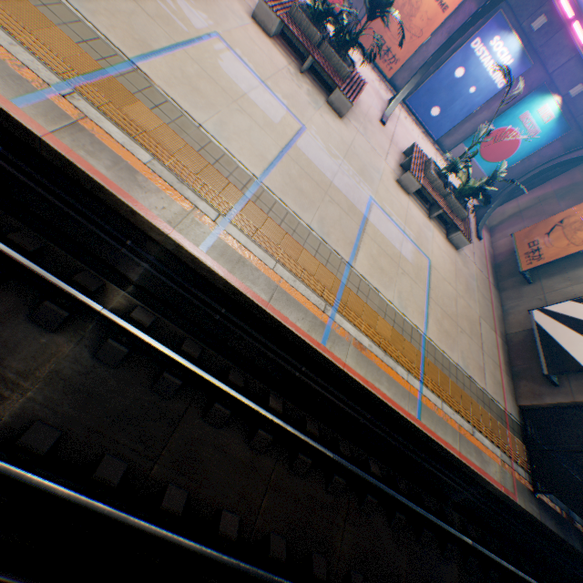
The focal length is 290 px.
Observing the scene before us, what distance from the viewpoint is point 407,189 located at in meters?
10.8

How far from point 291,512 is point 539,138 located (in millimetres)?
18516

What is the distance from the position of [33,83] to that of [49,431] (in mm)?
4856

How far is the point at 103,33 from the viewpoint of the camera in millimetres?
5211

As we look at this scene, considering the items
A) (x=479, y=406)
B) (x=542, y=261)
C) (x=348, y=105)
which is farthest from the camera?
(x=542, y=261)

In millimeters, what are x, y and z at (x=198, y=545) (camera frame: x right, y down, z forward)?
(-1299, 3529, 4055)

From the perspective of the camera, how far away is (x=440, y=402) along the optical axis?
7.31m

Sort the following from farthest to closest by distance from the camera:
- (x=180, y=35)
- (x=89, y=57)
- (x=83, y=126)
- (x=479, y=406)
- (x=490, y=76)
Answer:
(x=490, y=76)
(x=479, y=406)
(x=180, y=35)
(x=89, y=57)
(x=83, y=126)

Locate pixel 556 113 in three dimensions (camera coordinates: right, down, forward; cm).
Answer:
(1189, -800, 1309)

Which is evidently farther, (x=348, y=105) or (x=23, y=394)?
(x=348, y=105)

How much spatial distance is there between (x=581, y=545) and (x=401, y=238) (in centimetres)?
1106

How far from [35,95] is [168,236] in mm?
2593

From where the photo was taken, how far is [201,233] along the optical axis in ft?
16.2

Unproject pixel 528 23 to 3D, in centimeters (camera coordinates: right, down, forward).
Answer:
(941, -1064, 1156)

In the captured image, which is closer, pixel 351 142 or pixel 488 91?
pixel 351 142

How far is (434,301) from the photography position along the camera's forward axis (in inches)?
359

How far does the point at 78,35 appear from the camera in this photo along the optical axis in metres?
4.92

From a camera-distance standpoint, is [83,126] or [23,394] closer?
[23,394]

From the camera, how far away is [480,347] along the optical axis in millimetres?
9875

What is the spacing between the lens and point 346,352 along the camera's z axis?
5.98 m

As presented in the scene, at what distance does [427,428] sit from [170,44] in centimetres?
1011

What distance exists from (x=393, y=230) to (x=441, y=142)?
32.3ft

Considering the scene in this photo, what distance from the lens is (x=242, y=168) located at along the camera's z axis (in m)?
6.12
